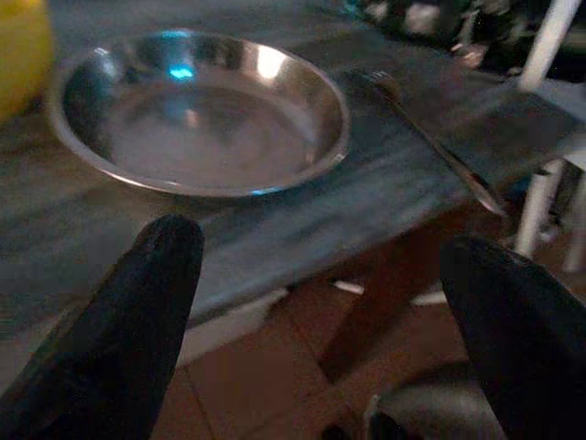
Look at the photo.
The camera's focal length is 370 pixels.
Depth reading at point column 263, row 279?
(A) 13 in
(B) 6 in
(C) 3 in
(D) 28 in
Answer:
B
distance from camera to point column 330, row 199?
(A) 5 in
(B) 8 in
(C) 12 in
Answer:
B
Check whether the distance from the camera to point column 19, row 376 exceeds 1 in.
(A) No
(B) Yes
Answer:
B
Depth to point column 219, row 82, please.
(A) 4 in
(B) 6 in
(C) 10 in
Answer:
C
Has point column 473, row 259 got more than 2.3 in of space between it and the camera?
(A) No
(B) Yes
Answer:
B
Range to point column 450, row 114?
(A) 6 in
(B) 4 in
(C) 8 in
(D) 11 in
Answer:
D
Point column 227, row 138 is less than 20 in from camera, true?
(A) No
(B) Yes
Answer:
B
